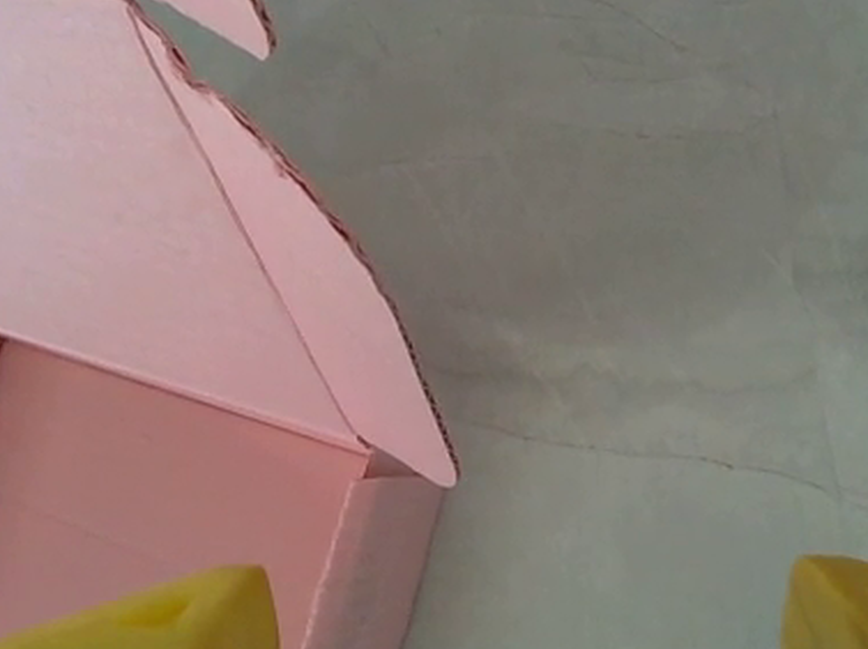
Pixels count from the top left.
Operator check: the lid @ [8, 153] left or right of TCP?
Left.
Operator check: the paper box @ [132, 373] left or right of TCP?
Left.
If I'm looking through this camera, how far away is the lid @ [8, 153]? Roughly is fine.
15 cm.
